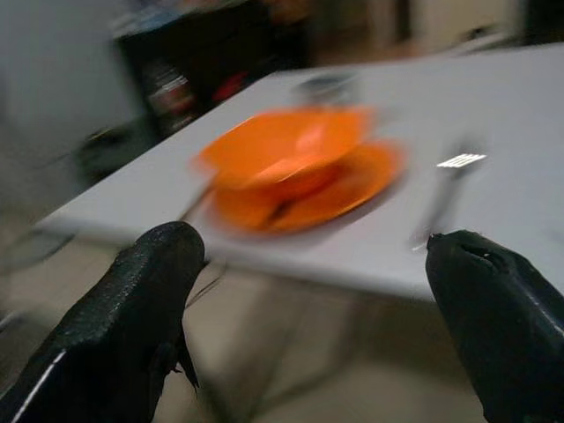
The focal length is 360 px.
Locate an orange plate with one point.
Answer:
(352, 186)

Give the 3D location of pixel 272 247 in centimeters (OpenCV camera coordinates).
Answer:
(-1.3, 3.8, 37.7)

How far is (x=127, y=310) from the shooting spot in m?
0.06

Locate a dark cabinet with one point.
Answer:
(203, 70)

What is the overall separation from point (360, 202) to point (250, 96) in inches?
21.63

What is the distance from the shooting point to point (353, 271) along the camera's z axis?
325 millimetres

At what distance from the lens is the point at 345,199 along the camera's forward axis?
390 mm

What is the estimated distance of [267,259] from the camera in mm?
363

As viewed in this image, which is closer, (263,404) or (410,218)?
(410,218)

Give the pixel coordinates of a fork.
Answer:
[446,189]

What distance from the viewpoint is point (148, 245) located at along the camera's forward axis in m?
0.08

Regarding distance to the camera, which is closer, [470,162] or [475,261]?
[475,261]

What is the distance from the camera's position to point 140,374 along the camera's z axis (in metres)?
0.07

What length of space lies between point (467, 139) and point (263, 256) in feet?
0.98

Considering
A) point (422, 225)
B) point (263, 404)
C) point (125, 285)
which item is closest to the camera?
point (125, 285)

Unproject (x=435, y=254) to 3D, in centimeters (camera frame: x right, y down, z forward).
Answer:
(4.0, 1.2, 9.6)

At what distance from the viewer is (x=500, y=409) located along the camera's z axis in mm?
70

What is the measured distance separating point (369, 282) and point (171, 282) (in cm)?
25.6

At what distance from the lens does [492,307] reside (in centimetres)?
7.3

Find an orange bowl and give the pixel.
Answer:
(287, 146)

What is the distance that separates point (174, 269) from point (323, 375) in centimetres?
93.4
